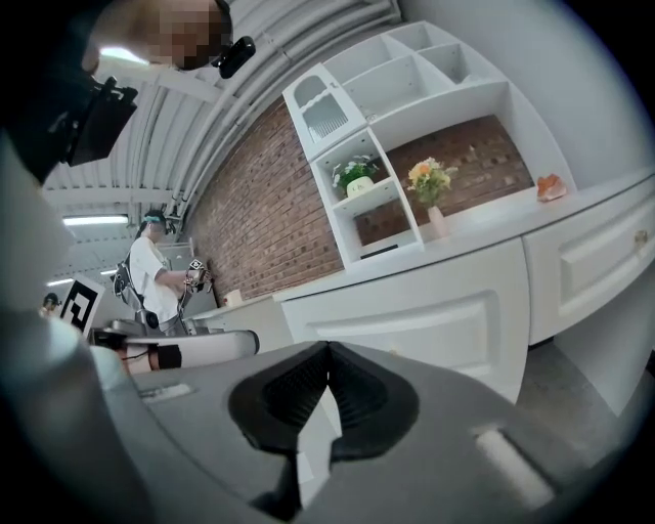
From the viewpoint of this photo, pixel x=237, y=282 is 157.2 centimetres away.
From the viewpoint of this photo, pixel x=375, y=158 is 68.8 centimetres away.
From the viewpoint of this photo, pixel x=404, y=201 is 46.4 centimetres away.
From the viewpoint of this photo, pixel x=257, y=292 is 140.3 centimetres away.
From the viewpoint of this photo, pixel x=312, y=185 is 99.7 centimetres away.
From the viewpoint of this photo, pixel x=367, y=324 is 20.7 centimetres away.
